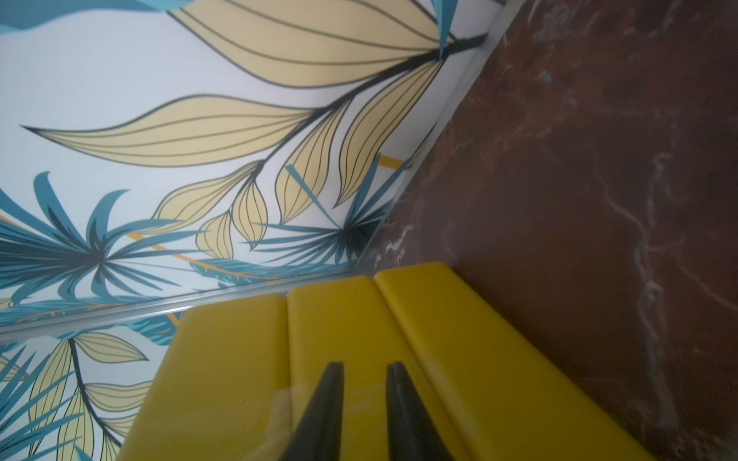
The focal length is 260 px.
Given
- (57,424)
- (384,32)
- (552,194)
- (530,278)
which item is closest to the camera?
(552,194)

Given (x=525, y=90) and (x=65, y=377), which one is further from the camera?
(x=65, y=377)

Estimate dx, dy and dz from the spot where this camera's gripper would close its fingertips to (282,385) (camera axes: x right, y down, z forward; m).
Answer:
(-0.043, 0.028, 0.042)

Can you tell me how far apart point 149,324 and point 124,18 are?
0.752 metres

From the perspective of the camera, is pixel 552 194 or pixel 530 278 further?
pixel 530 278

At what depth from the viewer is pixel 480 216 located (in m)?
0.204

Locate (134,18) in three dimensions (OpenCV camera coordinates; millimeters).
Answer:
(-136, -116, 154)

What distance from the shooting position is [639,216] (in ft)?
0.360

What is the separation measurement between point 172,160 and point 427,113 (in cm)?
26.2

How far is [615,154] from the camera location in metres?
0.115

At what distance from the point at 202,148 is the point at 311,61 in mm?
140

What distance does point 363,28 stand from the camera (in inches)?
7.15

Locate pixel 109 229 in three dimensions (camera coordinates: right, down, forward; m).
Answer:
(-0.344, 0.004, 0.353)

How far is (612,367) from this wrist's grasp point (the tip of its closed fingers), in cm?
12.6

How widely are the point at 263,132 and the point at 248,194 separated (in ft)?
0.377

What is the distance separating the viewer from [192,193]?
0.317 m

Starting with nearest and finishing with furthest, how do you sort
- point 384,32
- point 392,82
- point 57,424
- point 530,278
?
point 530,278 < point 384,32 < point 392,82 < point 57,424

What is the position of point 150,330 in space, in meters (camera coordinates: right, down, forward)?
(-0.547, 0.251, 0.669)

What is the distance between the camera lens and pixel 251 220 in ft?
1.320

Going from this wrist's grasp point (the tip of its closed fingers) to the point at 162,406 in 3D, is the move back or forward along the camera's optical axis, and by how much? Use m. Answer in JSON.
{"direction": "forward", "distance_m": 0.035}

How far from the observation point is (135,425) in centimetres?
12.4

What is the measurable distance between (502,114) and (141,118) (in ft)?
0.915

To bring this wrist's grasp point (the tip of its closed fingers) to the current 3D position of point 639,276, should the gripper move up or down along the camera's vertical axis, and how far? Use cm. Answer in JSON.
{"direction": "up", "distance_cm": 3.0}

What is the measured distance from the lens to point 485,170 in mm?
193

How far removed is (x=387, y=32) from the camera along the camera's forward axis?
0.187 meters

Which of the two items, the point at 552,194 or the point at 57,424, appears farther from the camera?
the point at 57,424

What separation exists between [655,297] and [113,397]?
0.927 metres
